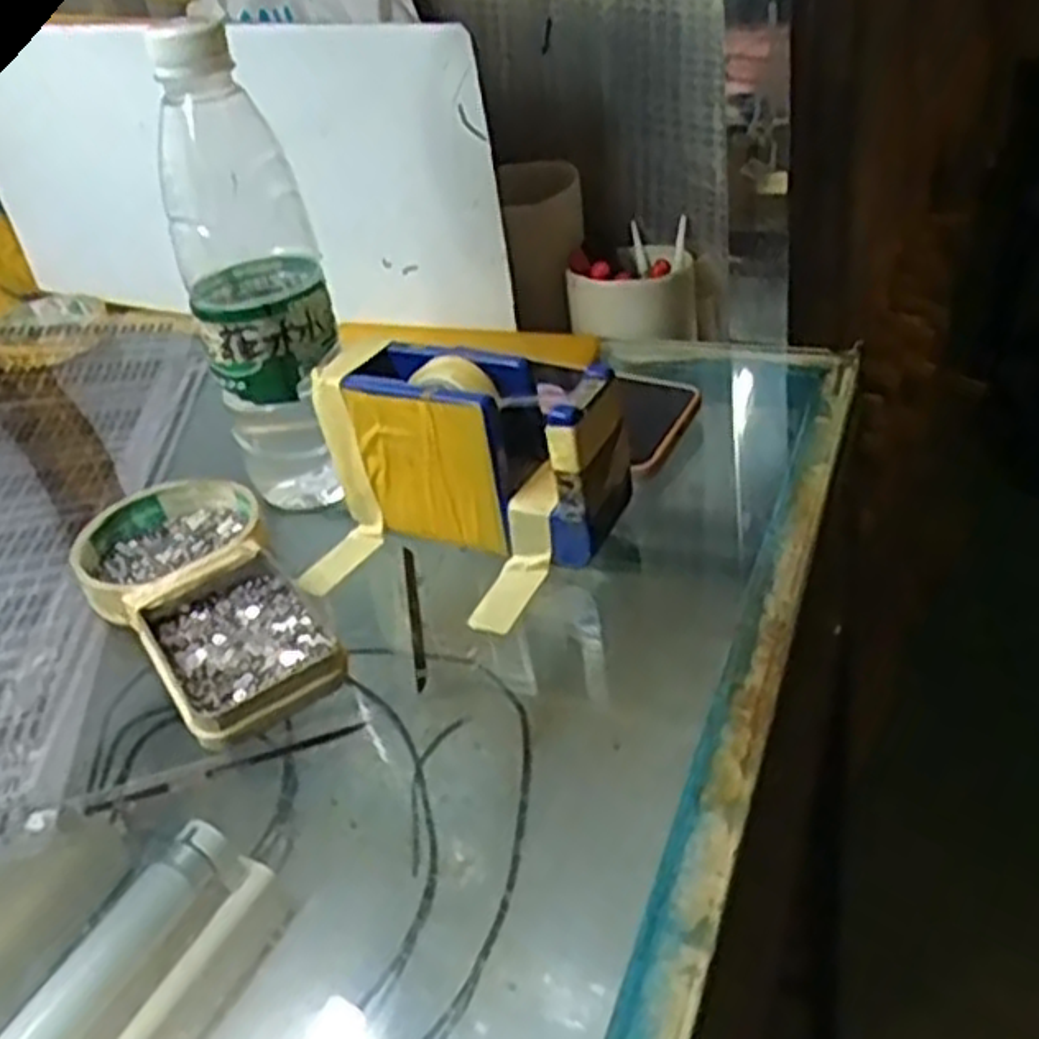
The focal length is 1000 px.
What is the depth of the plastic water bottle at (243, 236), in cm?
46.3
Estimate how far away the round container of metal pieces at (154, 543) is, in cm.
46.5
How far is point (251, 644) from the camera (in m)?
0.40
